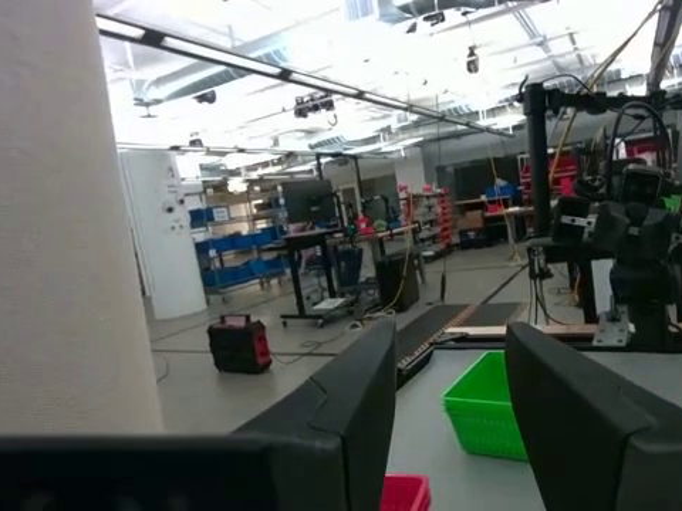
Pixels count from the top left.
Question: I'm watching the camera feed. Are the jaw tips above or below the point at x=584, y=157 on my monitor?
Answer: below

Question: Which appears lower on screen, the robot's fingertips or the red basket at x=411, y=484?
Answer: the red basket at x=411, y=484

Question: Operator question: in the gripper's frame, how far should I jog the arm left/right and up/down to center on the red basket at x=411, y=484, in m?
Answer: 0.010 m to the left, 0.229 m down

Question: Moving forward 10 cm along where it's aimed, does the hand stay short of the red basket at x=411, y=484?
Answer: yes

